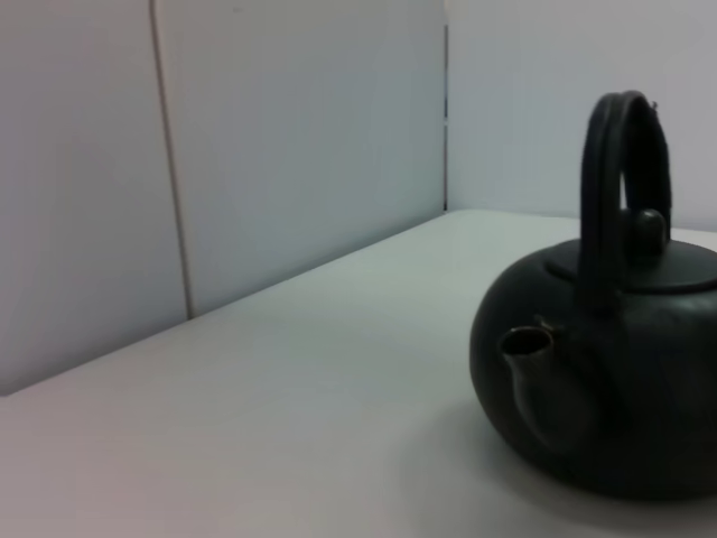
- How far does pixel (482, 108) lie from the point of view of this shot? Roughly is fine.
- 0.77m
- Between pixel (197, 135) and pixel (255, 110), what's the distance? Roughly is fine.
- 0.06m
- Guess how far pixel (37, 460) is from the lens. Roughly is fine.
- 0.33m
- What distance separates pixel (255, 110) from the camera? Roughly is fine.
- 0.53m
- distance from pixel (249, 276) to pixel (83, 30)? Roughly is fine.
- 0.22m
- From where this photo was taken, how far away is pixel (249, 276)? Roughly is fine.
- 0.55m
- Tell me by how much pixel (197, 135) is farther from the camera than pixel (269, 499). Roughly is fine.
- 0.20m
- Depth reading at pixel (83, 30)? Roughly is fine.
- 0.40m
